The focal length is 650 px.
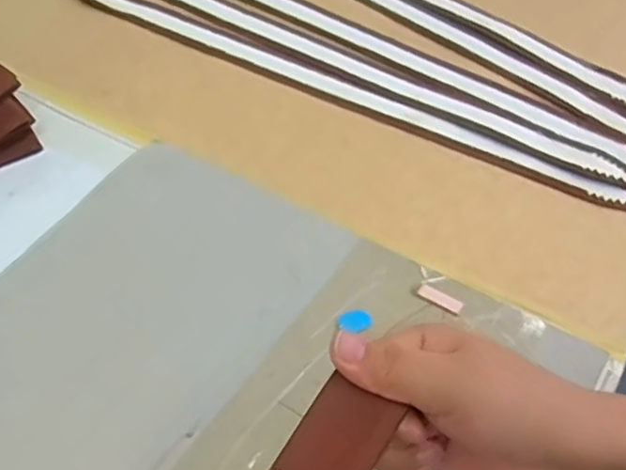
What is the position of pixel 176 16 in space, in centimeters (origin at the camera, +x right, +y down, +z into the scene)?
(-13.0, -20.7, 64.3)

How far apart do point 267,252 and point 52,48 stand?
0.319 meters

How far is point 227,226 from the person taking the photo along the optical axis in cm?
44.8

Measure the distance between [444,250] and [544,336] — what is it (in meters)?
0.088

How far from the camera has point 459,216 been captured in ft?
1.547

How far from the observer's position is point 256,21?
25.09 inches

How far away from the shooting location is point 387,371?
27.4 centimetres

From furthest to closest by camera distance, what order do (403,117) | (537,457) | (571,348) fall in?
1. (403,117)
2. (571,348)
3. (537,457)

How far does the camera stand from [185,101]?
1.851ft

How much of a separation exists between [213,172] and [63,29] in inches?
10.39

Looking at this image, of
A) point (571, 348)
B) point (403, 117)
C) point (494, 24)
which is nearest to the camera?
point (571, 348)

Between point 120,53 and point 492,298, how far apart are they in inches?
15.52

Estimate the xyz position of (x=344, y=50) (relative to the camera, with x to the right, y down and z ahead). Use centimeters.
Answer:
(2.9, -16.6, 60.6)

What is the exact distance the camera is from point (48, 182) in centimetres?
50.5

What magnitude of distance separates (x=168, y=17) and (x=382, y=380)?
1.590ft

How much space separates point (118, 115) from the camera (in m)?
0.552

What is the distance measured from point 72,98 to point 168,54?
0.313ft

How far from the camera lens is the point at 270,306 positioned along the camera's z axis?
0.431 m

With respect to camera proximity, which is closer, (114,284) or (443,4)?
(114,284)

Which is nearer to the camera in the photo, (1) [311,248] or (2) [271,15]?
(1) [311,248]

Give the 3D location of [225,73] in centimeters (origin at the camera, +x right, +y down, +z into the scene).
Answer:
(-7.6, -14.0, 58.7)

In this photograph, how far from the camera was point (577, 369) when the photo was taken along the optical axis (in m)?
0.393

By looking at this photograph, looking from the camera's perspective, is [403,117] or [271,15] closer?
[403,117]
